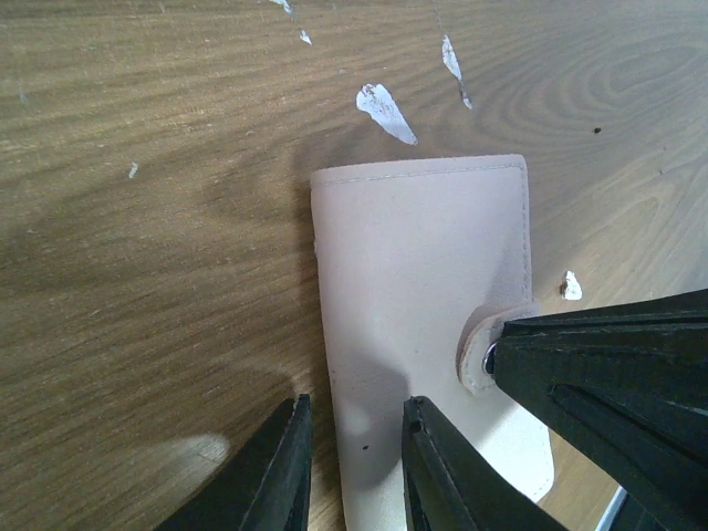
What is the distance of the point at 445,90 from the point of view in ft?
0.419

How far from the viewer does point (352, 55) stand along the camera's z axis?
0.105 meters

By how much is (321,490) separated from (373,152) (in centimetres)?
8.4

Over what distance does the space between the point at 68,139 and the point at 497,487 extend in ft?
0.272

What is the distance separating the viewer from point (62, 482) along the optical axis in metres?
0.070

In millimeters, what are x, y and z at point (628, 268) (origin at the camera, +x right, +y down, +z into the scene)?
(145, -1, 225)

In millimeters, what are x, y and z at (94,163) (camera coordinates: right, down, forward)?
(-43, -18, 72)

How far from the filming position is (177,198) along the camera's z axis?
8.0 cm

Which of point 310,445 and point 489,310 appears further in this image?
point 489,310

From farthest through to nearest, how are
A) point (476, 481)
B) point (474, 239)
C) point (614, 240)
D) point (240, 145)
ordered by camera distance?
1. point (614, 240)
2. point (474, 239)
3. point (240, 145)
4. point (476, 481)

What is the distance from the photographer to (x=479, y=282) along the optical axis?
113mm

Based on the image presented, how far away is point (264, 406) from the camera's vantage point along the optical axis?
93 mm

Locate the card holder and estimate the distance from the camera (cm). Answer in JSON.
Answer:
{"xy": [426, 266], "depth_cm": 10.0}

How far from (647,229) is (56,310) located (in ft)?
0.906

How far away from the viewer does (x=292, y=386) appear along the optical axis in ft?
0.319

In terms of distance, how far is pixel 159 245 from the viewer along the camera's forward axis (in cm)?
7.9

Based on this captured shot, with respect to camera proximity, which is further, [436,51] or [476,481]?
[436,51]

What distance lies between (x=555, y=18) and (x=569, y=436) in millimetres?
157
